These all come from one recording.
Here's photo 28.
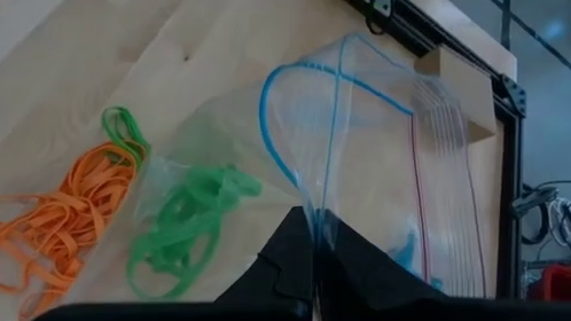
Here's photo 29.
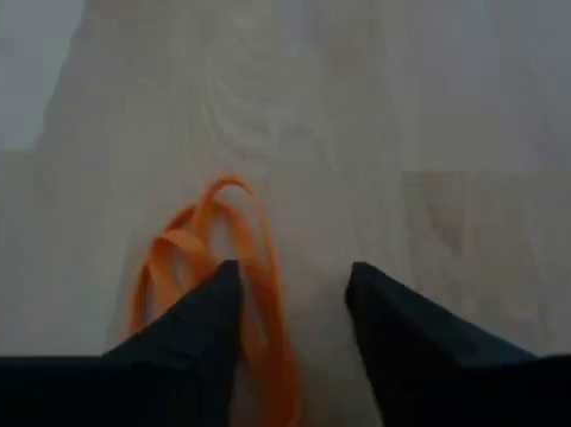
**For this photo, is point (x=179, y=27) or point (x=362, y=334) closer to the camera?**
point (x=362, y=334)

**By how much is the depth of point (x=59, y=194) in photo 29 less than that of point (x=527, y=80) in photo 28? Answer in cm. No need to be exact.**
239 centimeters

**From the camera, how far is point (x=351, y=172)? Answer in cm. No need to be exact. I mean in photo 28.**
44 centimeters

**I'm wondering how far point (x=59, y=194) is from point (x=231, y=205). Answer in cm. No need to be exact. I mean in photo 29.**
5 centimeters

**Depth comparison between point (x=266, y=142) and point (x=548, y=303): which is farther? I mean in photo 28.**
point (x=266, y=142)

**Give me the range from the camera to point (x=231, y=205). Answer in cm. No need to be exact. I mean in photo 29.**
11 centimeters

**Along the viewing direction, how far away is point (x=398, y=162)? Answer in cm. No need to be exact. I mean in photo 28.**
49 centimeters

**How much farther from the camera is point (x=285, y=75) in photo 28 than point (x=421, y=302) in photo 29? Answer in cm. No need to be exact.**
36 centimeters

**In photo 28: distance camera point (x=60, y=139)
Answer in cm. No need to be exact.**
30 centimeters

